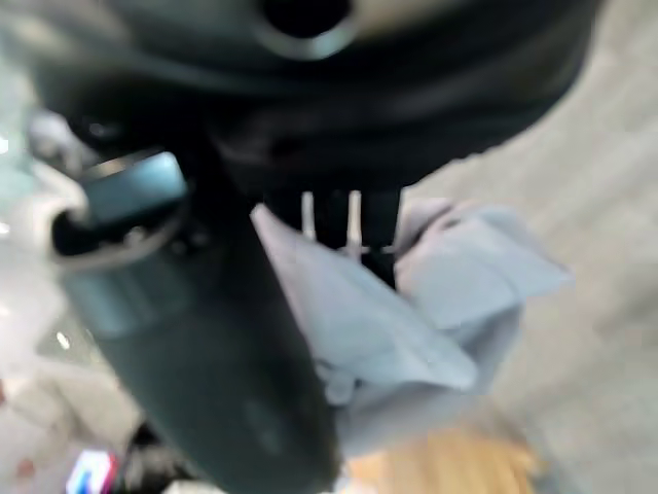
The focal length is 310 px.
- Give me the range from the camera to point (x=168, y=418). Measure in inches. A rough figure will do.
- 3 inches
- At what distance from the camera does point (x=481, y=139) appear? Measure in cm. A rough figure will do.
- 7 centimetres
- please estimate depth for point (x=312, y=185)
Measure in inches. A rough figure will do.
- 3 inches
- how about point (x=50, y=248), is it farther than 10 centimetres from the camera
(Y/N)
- N
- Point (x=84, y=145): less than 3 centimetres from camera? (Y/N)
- N
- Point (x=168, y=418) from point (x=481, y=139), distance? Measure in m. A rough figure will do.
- 0.10 metres
